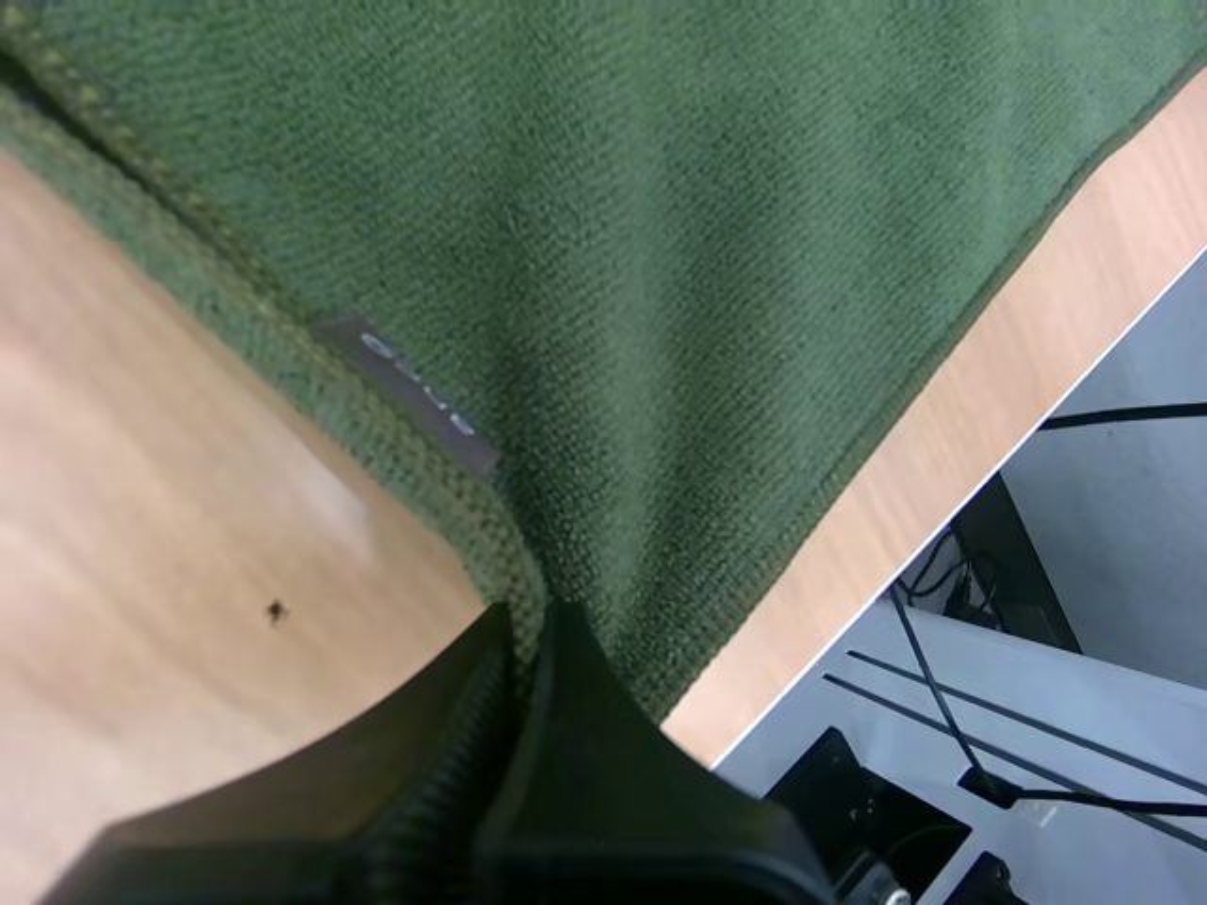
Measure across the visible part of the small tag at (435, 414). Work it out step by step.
Actual size ≈ 3.8 cm
Edge pixels: (333, 319), (494, 470)
Size in the image = √((494 - 333)² + (470 - 319)²) = 221 px
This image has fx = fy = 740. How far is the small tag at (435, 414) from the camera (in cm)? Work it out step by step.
Distance = focal length × actual size / size in the image = 740 × 3.8 / 221 = 12.7 cm
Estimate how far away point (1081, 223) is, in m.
0.221
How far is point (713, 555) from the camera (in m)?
0.156
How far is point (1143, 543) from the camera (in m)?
1.004
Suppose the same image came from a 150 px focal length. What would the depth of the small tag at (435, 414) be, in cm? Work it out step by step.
Distance = focal length × actual size / size in the image = 150 × 3.8 / 221 = 2.6 cm
